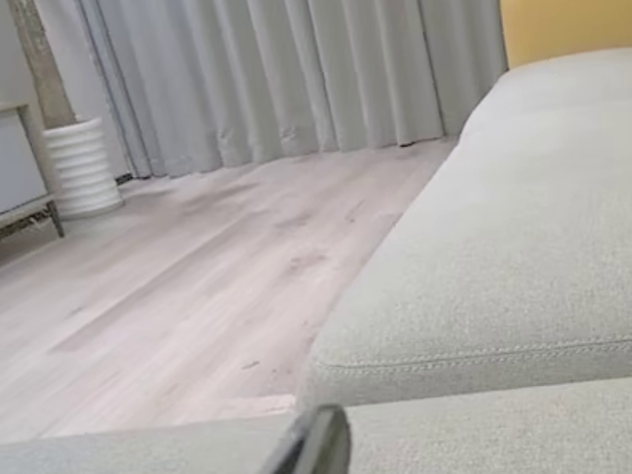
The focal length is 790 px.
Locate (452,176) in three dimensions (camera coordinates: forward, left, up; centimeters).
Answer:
(114.6, -19.5, 8.8)

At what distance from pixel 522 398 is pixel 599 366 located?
5.74 inches

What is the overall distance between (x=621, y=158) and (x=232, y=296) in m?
1.25

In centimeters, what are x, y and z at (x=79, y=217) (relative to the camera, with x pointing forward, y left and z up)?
(349.6, 92.5, 5.8)

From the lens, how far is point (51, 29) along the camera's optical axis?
154.50 inches

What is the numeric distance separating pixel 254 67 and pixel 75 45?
2.706ft

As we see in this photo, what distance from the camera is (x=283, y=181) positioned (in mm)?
3402

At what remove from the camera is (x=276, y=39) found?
386.1 centimetres

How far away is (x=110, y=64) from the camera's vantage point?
412.8 centimetres

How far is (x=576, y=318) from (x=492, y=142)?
0.75 m

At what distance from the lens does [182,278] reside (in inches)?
89.88

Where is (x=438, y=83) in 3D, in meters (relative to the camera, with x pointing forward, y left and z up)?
(3.673, -0.556, 0.690)

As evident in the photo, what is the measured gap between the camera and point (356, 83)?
3.79 metres

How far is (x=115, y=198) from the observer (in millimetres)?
3536

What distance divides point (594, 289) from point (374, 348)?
18.4 cm

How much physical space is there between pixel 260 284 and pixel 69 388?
0.55 metres

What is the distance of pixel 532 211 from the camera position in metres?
0.80

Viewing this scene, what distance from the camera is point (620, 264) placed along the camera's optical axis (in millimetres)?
623
